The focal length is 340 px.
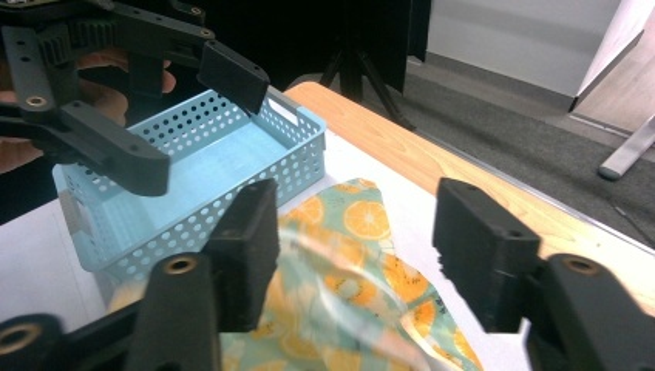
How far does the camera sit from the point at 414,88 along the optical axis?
1727mm

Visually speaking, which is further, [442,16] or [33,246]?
[442,16]

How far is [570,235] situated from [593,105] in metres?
1.44

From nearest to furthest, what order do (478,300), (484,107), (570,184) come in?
(478,300), (570,184), (484,107)

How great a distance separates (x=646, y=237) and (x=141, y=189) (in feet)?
4.52

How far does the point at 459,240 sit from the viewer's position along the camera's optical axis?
0.09 meters

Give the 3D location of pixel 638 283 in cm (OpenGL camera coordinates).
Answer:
(31.7, -10.0, -33.9)

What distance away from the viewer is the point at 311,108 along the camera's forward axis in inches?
24.42

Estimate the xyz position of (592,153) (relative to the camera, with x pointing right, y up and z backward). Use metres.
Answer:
(1.016, 0.119, -1.275)

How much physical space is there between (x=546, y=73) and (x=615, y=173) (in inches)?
20.78

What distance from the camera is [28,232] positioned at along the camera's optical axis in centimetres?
46.1

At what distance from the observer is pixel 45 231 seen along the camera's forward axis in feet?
1.50

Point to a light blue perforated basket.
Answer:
(294, 139)

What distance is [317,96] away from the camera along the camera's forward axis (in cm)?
64.7

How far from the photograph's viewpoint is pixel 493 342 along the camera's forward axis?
0.30 m

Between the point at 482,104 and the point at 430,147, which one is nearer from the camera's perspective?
the point at 430,147

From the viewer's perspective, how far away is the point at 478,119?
149.7 centimetres

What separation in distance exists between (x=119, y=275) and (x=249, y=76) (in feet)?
0.88
